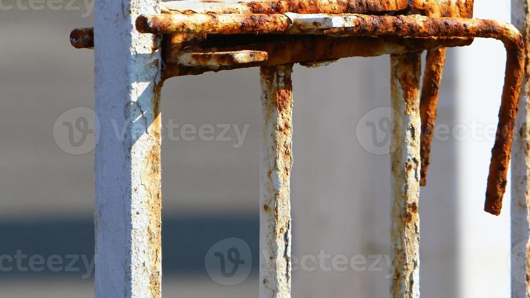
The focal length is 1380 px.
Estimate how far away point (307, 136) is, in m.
0.980
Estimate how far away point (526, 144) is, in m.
0.965
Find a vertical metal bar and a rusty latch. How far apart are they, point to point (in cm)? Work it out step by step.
Vertical metal bar: at (429, 104), depth ≈ 89.5 cm
Rusty latch: at (342, 38), depth ≈ 78.9 cm
Offset across the image ≈ 6.7 cm
Depth offset = 89.5 − 78.9 = 10.6 cm
Total distance = √(offset across the image² + depth offset²) = √(6.7² + 10.6²) = 12.5 cm
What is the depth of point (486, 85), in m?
0.997
